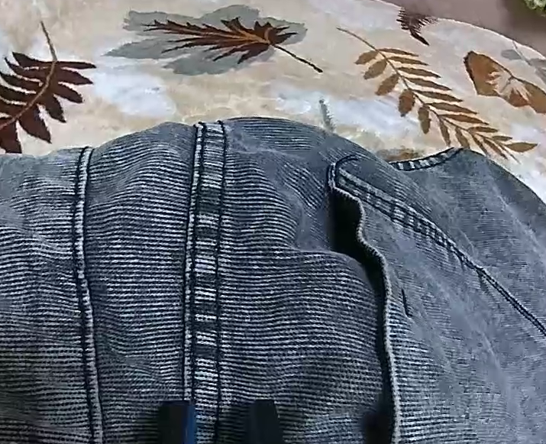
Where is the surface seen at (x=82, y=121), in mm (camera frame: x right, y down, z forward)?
(-93, -53, 218)

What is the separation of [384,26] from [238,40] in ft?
0.65

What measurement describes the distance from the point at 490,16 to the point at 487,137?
1.276ft

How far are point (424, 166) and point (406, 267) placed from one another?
116 mm

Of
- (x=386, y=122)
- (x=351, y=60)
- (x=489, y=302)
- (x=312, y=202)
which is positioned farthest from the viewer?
(x=351, y=60)

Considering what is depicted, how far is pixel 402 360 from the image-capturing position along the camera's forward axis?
11.9 centimetres

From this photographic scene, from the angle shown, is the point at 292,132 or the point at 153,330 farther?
the point at 292,132

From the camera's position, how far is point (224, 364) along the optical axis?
0.359ft

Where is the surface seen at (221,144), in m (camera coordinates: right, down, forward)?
(-0.016, -0.024, 0.144)

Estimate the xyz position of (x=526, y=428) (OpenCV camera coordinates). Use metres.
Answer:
(0.092, 0.068, 0.137)

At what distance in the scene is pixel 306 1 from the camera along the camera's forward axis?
0.43 m

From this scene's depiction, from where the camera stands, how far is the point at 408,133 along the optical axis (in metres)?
0.29

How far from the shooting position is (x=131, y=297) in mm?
113

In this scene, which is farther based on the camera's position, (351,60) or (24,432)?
(351,60)

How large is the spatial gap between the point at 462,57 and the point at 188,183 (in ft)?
1.39

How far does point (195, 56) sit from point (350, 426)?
0.819ft

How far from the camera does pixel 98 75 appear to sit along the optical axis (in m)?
0.25

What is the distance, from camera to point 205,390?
105 mm

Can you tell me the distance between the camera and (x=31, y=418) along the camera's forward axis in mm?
91

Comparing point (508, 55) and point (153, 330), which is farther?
point (508, 55)

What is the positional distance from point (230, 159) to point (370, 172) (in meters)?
0.05

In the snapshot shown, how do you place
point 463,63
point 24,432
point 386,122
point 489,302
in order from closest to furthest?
point 24,432
point 489,302
point 386,122
point 463,63

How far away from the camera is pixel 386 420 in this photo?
0.11m
